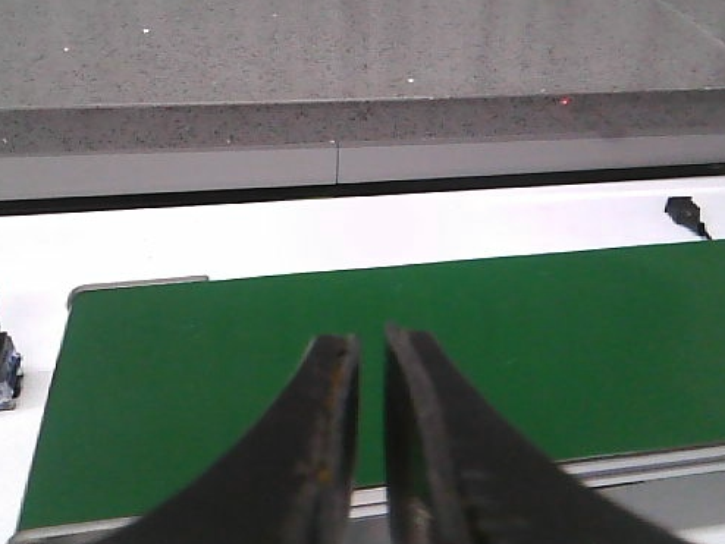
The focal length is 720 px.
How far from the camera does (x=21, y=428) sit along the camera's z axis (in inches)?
17.16

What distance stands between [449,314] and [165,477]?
17.5cm

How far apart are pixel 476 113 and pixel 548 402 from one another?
29.6 cm

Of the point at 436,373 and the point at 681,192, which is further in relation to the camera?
the point at 681,192

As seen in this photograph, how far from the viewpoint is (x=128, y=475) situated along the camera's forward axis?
33.2 centimetres

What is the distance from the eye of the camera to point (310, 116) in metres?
0.572

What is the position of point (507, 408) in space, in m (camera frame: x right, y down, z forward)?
(0.072, 0.068, 0.366)

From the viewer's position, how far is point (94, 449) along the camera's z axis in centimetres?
34.2

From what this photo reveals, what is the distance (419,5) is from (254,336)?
48.7 centimetres

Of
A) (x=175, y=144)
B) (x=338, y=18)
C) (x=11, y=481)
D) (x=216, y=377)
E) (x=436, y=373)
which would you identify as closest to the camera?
(x=436, y=373)

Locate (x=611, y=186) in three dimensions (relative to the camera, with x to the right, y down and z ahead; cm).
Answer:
(22.7, -7.8, 65.4)

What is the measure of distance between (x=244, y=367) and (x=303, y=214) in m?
0.246

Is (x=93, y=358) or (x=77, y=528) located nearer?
(x=77, y=528)

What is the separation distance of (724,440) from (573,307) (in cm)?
10.5

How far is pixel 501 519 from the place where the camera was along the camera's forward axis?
0.067m

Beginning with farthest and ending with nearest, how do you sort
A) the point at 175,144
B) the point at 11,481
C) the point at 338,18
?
the point at 338,18
the point at 175,144
the point at 11,481

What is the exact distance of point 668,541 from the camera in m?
0.064

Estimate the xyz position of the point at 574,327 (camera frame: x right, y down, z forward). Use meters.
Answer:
(0.120, 0.031, 0.410)

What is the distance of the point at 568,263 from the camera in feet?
1.493

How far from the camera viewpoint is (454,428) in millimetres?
86

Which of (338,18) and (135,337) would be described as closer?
(135,337)

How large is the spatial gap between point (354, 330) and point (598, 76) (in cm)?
35.4

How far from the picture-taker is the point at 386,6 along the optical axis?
74.1cm
